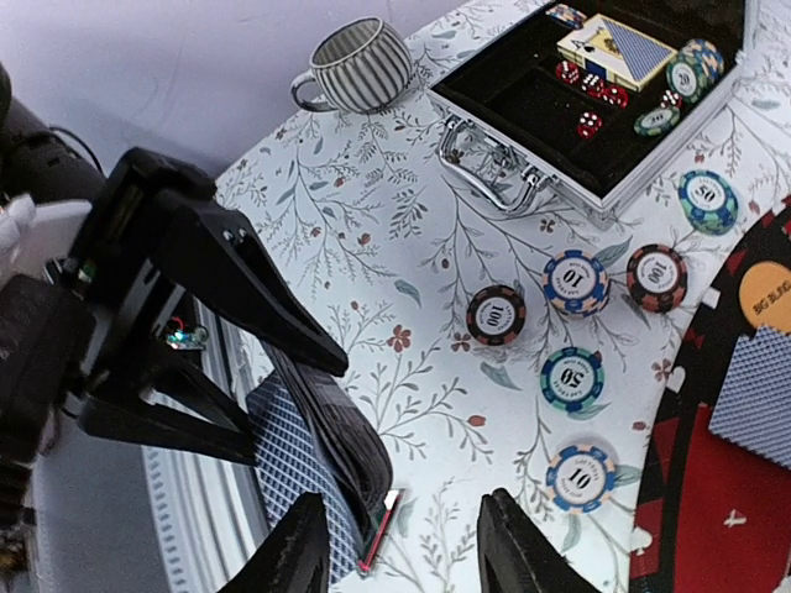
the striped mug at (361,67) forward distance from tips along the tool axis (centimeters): 35
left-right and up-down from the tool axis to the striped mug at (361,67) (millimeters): left by 34, up by 129
